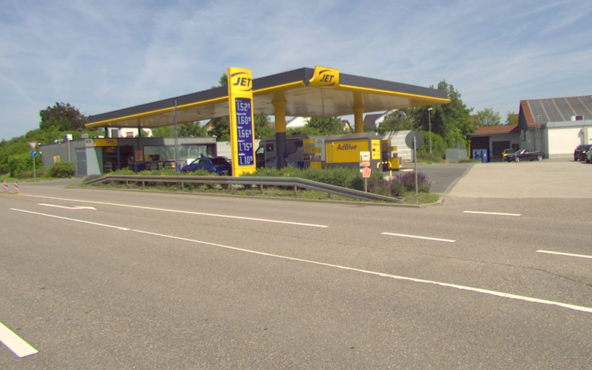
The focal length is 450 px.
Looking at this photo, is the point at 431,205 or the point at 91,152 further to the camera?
the point at 91,152

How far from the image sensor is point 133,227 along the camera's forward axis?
1126 cm

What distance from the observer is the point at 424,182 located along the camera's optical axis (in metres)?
16.1

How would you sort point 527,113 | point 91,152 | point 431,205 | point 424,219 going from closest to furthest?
point 424,219, point 431,205, point 91,152, point 527,113

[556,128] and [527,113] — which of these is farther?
[527,113]

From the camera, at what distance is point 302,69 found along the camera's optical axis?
23.6m

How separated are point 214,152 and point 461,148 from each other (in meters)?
36.4

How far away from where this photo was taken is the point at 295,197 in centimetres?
1710

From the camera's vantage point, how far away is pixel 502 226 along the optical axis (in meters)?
9.11

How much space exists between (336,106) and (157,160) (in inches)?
837

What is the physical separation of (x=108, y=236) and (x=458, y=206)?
9.25 meters

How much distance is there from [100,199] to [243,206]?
910 centimetres

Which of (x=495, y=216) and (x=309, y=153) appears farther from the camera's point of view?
(x=309, y=153)

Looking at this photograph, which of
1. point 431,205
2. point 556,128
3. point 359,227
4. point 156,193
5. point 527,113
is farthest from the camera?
point 527,113

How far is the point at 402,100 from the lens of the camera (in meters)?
31.5

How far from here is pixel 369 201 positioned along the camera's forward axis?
14714 mm

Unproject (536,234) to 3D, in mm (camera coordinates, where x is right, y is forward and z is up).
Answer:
(4349, 8009, -886)

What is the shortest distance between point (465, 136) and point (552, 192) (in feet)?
209

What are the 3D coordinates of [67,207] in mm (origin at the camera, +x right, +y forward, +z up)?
(-8595, 17910, -788)

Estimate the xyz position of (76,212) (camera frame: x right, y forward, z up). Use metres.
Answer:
(-7.10, 15.45, -0.85)

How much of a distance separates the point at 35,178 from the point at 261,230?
4167 centimetres

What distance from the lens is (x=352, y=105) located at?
33321mm

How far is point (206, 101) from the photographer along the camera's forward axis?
29834mm
